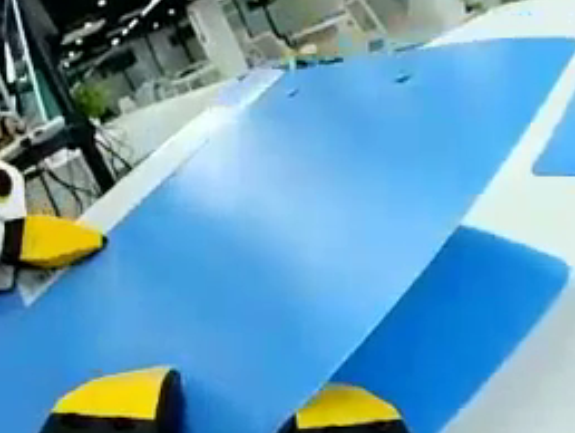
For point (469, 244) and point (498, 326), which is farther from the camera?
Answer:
point (469, 244)
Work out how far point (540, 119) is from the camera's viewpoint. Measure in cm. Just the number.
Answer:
32.3
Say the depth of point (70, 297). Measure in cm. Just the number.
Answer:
22.0
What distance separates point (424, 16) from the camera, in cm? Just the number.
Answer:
248.4
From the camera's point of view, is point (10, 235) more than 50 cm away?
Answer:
nope
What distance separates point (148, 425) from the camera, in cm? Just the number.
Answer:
8.6
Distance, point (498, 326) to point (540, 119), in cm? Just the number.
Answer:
22.1
